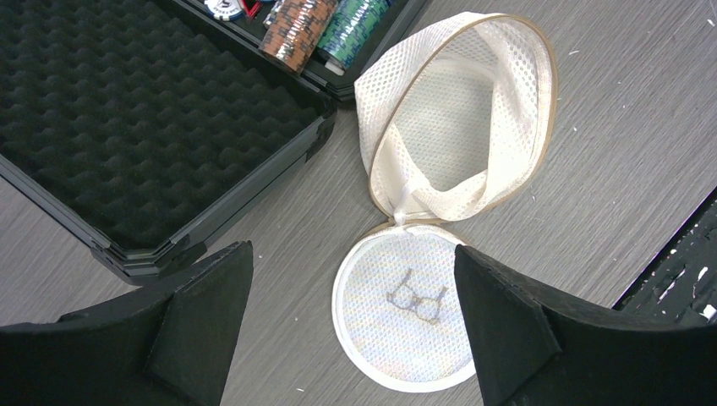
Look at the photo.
- Does the photo show an open black case?
- Yes
